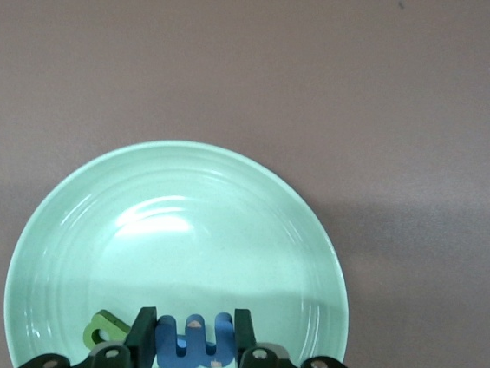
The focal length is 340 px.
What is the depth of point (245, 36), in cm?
21.6
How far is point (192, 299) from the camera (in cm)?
21.4
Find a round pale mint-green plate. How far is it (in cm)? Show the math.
Position in the image: (184, 229)
Endpoints: (14, 254), (334, 251)
Apparent size = √((334 - 14)² + (254 - 251)²) = 320 px
Real size ≈ 18.4 cm
Depth = focal length · real size / apparent size = 340 · 18.4 / 320 = 19.5 cm
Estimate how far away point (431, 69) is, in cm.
20.9
